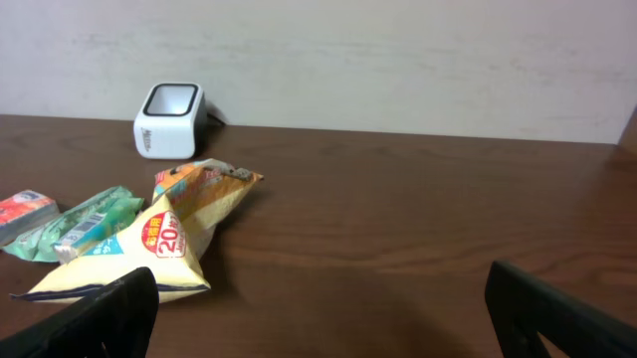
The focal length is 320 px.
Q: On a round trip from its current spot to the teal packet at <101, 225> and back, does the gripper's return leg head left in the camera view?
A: No
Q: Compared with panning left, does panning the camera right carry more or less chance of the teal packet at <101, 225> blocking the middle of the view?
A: Less
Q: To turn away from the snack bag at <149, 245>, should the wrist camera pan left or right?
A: Right
